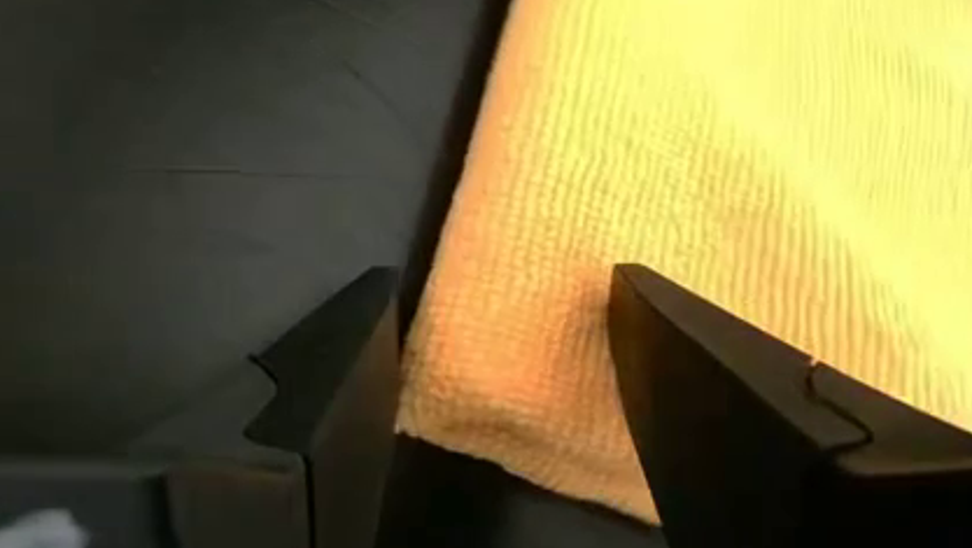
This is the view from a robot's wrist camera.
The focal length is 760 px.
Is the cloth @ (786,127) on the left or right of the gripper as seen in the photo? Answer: right
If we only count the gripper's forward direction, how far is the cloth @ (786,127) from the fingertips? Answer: 43 millimeters
